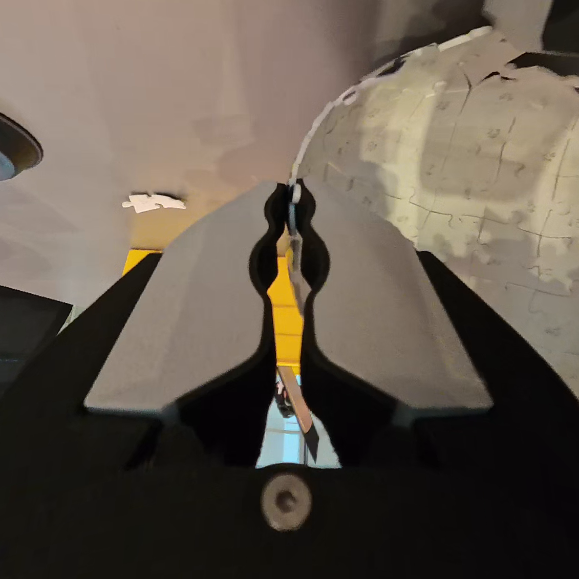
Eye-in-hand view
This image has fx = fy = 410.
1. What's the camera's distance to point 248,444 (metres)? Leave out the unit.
0.170
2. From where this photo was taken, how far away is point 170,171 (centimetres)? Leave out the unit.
23.2
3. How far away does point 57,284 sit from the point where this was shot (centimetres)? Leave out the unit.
66.2
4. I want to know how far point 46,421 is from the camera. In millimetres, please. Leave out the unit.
66
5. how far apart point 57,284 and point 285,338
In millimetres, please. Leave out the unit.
464
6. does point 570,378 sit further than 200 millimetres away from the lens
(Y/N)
N.
